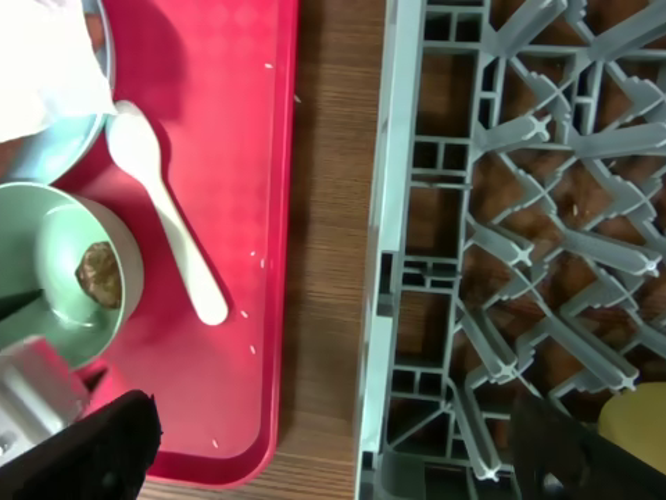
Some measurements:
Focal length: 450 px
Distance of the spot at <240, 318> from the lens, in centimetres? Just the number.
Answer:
31.0
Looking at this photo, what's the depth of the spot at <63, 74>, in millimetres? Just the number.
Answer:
248
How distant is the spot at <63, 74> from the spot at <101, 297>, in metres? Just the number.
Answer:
0.137
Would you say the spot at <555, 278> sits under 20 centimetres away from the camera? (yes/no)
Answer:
no
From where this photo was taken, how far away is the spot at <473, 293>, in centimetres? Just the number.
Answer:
28.6
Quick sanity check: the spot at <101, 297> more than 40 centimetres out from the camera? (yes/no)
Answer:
no
